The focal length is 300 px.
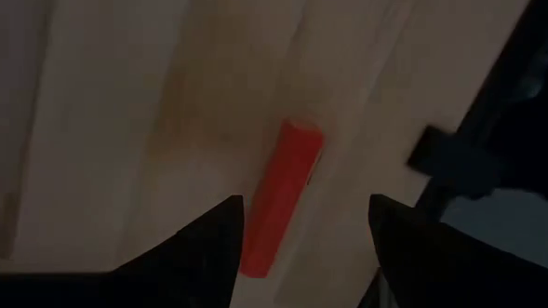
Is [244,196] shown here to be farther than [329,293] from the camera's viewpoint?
No

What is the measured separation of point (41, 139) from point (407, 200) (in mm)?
192

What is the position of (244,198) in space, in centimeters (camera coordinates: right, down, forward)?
(-1.6, 2.4, 16.1)

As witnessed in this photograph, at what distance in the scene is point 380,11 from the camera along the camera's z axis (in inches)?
5.50

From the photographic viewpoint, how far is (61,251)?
0.155 m

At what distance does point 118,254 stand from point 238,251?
96mm

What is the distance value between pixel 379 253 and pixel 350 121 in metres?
0.079

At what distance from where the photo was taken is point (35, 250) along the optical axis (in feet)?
0.500

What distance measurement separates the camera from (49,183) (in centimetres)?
14.2

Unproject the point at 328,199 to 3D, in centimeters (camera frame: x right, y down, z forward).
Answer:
(3.1, 2.6, 17.0)

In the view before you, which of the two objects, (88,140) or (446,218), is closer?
(88,140)

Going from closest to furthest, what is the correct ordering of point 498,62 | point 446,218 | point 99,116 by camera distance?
point 99,116 < point 498,62 < point 446,218

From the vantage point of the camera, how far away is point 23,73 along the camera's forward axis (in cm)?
12.5

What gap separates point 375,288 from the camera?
0.193 meters

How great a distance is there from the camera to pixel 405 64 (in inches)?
5.91

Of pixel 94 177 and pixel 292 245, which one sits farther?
pixel 292 245

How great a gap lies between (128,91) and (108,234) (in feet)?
0.246

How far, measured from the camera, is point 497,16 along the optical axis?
0.149m

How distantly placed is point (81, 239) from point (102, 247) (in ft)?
0.036

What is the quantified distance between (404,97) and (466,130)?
4.6cm

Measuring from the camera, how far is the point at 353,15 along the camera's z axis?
138mm

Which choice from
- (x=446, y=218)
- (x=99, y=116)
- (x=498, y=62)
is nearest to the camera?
(x=99, y=116)

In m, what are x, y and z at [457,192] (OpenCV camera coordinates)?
(0.112, 0.023, 0.181)
